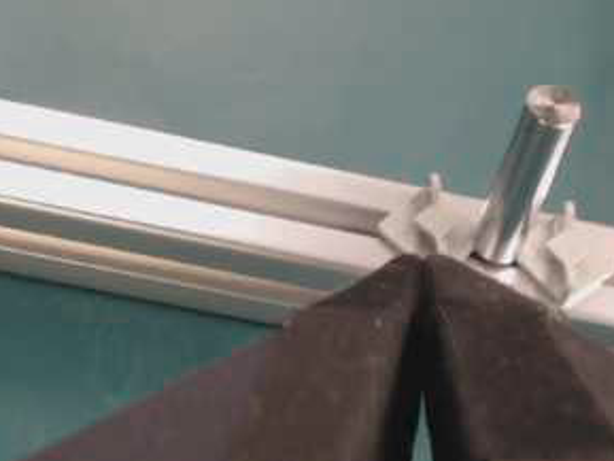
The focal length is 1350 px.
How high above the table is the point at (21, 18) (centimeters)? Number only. 0.0
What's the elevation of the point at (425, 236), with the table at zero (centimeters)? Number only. 2.6
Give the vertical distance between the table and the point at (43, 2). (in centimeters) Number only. 0.0
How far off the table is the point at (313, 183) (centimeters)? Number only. 2.7
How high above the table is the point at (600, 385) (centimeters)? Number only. 21.3
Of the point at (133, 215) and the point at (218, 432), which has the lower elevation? point at (133, 215)
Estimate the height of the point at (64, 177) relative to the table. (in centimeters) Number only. 2.4
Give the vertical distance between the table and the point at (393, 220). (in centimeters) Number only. 2.6
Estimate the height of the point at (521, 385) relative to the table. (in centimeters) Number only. 21.1
